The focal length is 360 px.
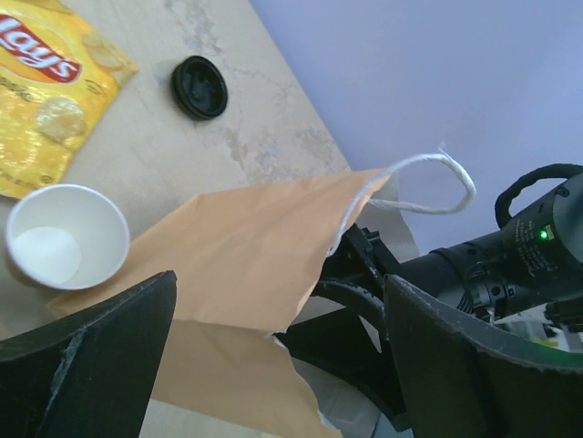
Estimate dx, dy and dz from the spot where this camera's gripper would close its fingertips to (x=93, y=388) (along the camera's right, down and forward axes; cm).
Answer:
(-4.2, 1.6, -6.2)

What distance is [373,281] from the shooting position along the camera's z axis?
0.206 meters

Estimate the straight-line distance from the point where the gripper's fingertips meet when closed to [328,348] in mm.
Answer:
145

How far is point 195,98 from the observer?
0.522 m

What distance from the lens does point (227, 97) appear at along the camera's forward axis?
557mm

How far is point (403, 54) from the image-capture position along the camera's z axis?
71.6 cm

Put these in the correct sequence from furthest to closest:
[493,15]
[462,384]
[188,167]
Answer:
1. [493,15]
2. [188,167]
3. [462,384]

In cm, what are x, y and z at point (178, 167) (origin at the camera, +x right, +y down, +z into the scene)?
(-16.5, -7.5, 48.9)

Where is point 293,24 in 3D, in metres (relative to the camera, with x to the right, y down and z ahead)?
(-0.008, -0.432, 0.772)

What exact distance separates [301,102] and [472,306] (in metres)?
0.638

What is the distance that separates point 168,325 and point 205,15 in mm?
635

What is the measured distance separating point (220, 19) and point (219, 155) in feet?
0.935

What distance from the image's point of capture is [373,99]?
78.9 centimetres

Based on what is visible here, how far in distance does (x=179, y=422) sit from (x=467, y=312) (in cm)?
34.2

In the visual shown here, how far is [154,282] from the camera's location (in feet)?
0.411

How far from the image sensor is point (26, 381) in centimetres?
6.5

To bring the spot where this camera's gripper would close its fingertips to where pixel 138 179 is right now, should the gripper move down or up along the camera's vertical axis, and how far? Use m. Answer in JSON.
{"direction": "up", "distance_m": 0.077}

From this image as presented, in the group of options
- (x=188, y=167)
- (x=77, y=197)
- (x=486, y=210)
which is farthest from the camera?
(x=486, y=210)

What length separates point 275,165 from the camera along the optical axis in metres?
0.645

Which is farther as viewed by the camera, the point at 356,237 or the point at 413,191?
the point at 413,191

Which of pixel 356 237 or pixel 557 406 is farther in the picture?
pixel 356 237

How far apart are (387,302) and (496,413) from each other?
0.239ft

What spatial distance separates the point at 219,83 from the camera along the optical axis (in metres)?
0.548

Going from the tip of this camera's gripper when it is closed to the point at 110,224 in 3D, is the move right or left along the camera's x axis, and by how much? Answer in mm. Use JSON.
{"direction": "left", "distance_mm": 162}

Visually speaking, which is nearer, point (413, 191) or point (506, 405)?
point (506, 405)

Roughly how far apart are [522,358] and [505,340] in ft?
0.052

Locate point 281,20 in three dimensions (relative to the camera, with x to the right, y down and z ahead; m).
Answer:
(-0.036, -0.444, 0.779)
